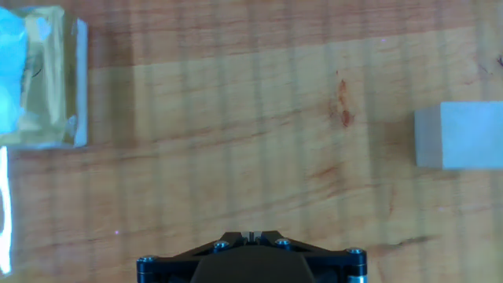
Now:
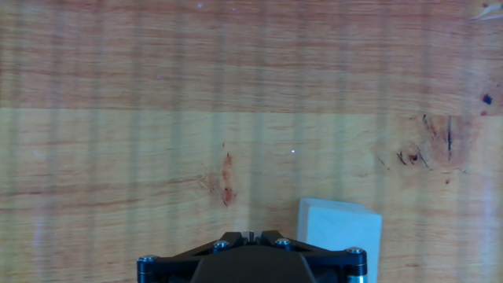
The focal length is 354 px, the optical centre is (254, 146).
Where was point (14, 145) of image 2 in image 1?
[151, 97]
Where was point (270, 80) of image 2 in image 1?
[373, 8]
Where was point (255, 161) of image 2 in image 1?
[367, 83]
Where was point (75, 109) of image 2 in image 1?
[201, 59]
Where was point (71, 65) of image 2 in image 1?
[192, 20]
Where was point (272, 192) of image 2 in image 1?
[386, 109]
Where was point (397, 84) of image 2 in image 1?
out of view
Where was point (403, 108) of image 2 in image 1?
[497, 17]
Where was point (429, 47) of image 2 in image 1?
out of view
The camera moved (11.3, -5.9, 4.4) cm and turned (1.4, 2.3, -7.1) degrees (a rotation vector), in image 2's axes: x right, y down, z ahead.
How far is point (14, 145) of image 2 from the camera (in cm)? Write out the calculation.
In image 1: (151, 97)
Lens distortion: small
Without the rotation = (151, 97) rotated by (-1.4, -2.3, 7.1) degrees = (142, 92)
Shift in x = 142 - 14 = 128 px
Pixels from centre = 142 - 254 = -112 px
Depth = (focal length * move right - pixels from centre * move ahead) / shift = (354 * 11.3 - (-112) * 4.4) / 128 = (4000.2 - (-492.8)) / 128 = 4493 / 128 = 35.1 cm
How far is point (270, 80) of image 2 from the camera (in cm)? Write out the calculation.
In image 1: (373, 8)
Lens distortion: small
Without the rotation = (373, 8) rotated by (-1.4, -2.3, 7.1) degrees = (372, 34)
Shift in x = 372 - 270 = 102 px
Pixels from centre = 372 - 254 = 118 px
Depth = (focal length * move right - pixels from centre * move ahead) / shift = (354 * 11.3 - 118 * 4.4) / 102 = (4000.2 - 519.2) / 102 = 3481 / 102 = 34.1 cm
